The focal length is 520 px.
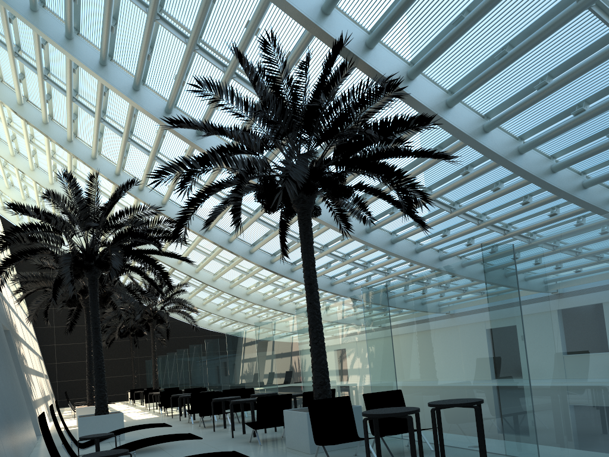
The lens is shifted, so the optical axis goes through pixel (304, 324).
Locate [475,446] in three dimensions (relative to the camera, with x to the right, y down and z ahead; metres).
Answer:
(2.37, 1.68, 7.19)

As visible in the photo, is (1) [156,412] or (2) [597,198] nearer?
(2) [597,198]

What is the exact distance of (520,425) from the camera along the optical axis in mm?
6143

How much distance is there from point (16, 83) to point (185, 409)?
11.9 meters

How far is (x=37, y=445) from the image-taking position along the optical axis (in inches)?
508

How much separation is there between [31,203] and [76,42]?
18448 millimetres

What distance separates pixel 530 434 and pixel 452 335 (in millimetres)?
1839

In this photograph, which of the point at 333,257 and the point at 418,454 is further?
the point at 333,257

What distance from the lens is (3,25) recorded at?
14183 mm

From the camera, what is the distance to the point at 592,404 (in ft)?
18.2

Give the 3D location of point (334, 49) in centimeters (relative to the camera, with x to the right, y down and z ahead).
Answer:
(49, -446, 841)

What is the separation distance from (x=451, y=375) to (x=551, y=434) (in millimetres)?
1784

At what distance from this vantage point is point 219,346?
19.2 metres

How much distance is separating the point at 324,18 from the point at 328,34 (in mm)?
287

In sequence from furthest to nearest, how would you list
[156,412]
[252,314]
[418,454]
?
[252,314] → [156,412] → [418,454]

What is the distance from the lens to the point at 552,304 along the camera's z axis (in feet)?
19.5

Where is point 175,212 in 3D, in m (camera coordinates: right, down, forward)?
(-4.97, -4.32, 19.94)

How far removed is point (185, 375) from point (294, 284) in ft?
21.9

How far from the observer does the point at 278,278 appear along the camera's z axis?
23159 millimetres

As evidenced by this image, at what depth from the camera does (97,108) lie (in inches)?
609

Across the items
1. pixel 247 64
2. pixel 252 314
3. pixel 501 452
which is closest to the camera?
pixel 501 452

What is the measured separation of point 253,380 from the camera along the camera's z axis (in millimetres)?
15848

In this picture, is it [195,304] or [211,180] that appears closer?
[211,180]
